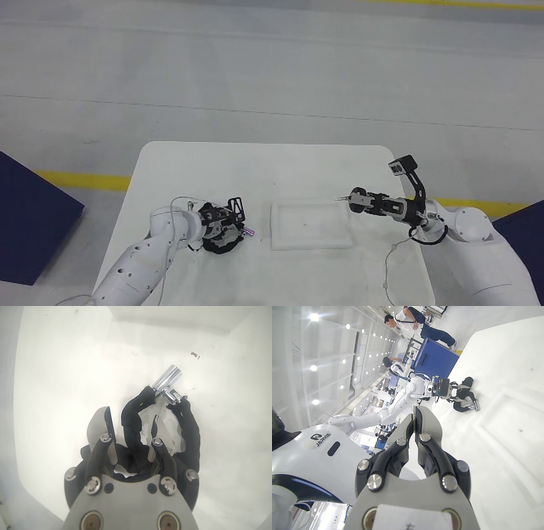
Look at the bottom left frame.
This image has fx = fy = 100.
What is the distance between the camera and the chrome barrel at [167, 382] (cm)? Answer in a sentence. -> It's about 12.8 cm away.
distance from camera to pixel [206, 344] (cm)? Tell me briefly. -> Depth: 11.9 cm.
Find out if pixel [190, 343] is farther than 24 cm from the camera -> No
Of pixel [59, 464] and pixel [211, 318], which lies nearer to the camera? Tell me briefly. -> pixel [211, 318]
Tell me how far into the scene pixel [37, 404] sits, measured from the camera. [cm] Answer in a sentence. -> It's about 22.0 cm away.
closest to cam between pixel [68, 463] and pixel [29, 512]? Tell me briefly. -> Closer: pixel [68, 463]
